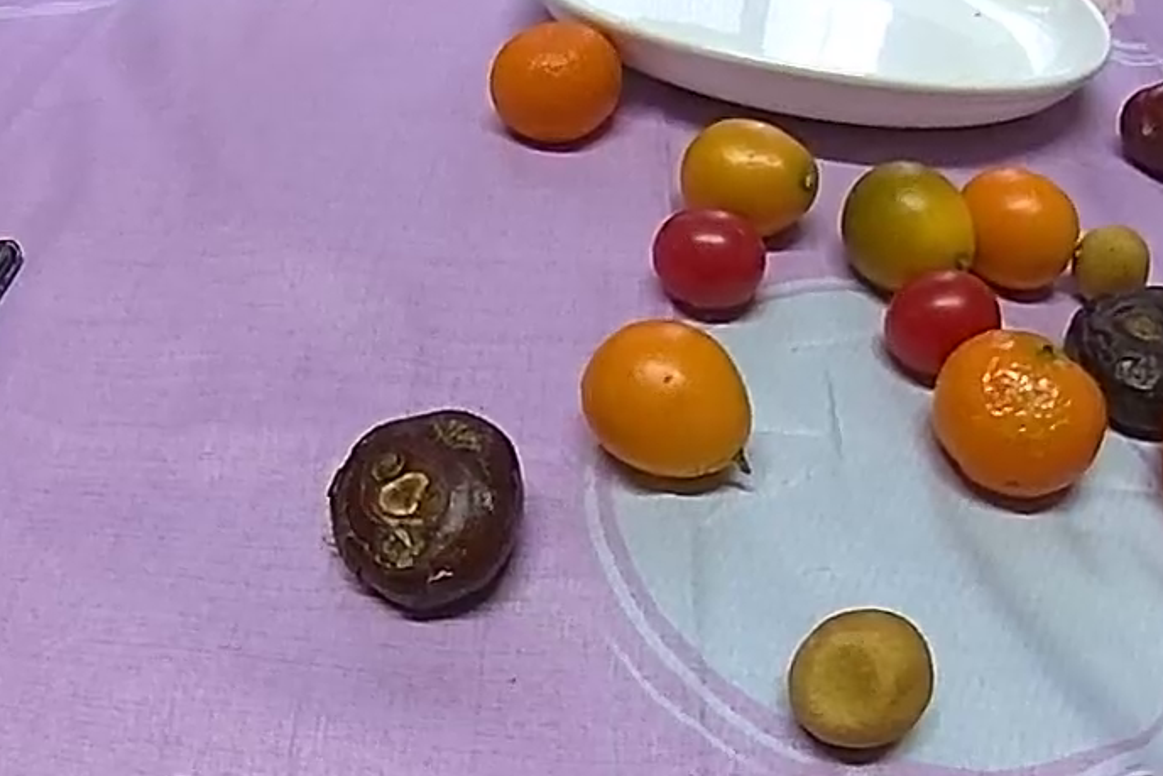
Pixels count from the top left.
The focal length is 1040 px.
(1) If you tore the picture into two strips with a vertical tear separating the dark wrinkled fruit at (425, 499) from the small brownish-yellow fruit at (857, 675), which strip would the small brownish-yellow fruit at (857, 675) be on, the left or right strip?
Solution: Right
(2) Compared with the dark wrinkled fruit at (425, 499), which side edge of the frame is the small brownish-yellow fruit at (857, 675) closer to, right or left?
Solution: Right
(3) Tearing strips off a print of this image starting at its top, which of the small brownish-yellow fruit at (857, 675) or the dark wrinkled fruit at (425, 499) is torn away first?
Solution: The dark wrinkled fruit
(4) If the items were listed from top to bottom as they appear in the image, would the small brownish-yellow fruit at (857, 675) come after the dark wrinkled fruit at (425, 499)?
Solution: Yes
